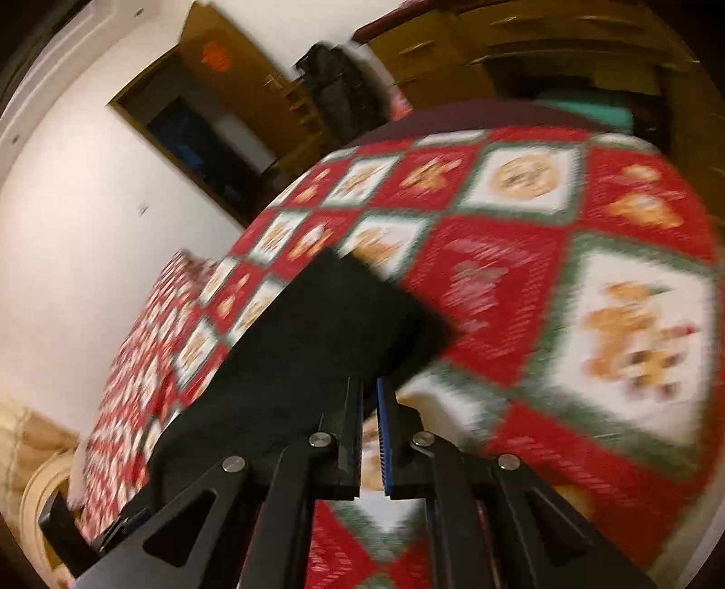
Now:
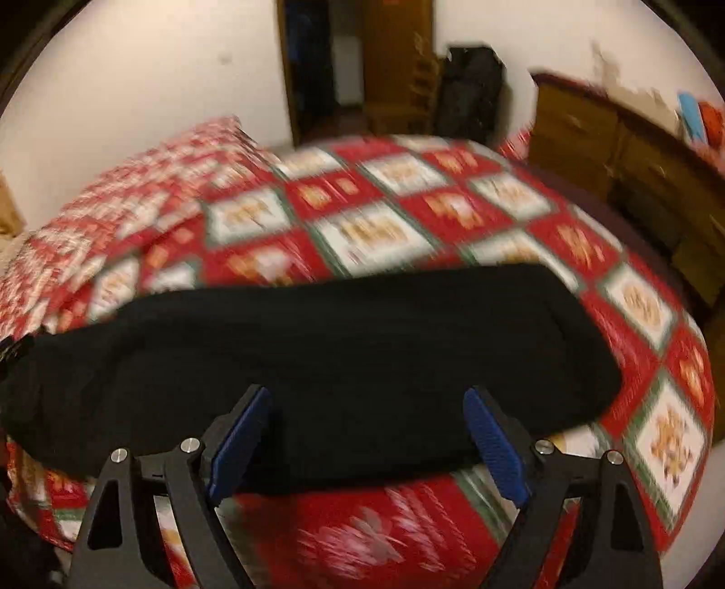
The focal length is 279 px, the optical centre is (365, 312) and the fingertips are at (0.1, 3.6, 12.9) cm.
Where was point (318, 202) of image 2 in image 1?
[227, 310]
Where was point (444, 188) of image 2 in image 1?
[303, 225]
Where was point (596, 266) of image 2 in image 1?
[452, 181]
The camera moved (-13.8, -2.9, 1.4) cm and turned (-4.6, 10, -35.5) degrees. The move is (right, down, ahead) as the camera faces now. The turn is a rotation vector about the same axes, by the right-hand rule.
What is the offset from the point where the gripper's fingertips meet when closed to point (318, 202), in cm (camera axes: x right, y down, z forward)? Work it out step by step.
Match in image 1: (227, 310)
Lens distortion: too large to triangulate
Depth by eye ~ 28.3 cm
Right of the camera ~ -5.1 cm
Down from the camera ~ -11.9 cm
Offset = (right, down, depth) - fingertips = (-5.1, -11.9, 28.3) - (0.1, 3.6, 12.9) = (-5.2, -15.5, 15.4) cm
Between the fingers? no
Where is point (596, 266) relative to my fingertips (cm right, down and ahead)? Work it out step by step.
Match in image 1: (452, 181)
Lens distortion: too large to triangulate
Depth by eye ~ 20.7 cm
Right of the camera ~ 23.4 cm
Down from the camera ~ -4.6 cm
Offset = (right, down, depth) - fingertips = (23.4, -4.6, 20.7) - (0.1, 3.6, 12.9) = (23.3, -8.2, 7.8) cm
Between the fingers? no
